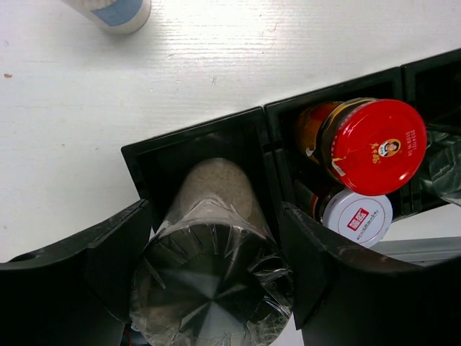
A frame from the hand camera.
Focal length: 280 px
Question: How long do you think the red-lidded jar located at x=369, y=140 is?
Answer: 95 millimeters

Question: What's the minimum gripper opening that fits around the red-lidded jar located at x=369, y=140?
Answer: 66 millimeters

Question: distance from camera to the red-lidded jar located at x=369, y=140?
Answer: 182 millimeters

